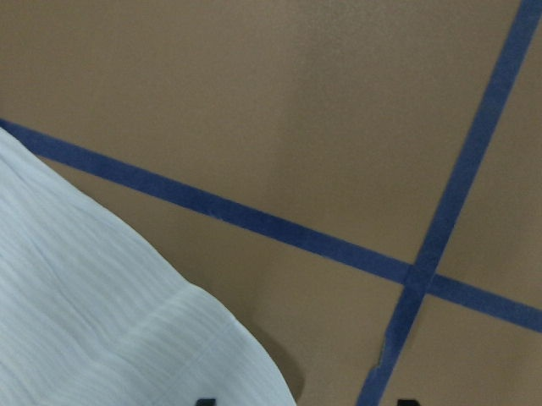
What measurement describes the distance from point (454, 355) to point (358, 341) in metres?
0.044

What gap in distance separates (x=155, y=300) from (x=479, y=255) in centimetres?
14.5

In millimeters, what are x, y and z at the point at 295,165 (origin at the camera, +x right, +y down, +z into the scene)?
(10, -16, 171)

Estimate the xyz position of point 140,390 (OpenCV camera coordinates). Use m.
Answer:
(-0.061, 0.087, 0.180)

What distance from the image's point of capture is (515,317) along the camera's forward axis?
0.175m

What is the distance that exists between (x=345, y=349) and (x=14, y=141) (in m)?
0.174

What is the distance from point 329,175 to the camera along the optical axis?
171 mm

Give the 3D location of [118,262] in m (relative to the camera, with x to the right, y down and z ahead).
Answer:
(-0.069, 0.027, 0.175)

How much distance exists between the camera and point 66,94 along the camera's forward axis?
0.561ft

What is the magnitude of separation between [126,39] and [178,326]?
0.419 ft

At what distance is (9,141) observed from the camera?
0.171 metres

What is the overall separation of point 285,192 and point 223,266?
44 millimetres

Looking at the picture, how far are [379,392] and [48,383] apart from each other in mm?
153

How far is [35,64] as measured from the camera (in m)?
0.170

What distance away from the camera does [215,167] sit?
172mm

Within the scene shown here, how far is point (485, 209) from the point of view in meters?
0.170

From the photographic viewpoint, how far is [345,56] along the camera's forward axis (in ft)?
0.542

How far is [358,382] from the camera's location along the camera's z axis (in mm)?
181
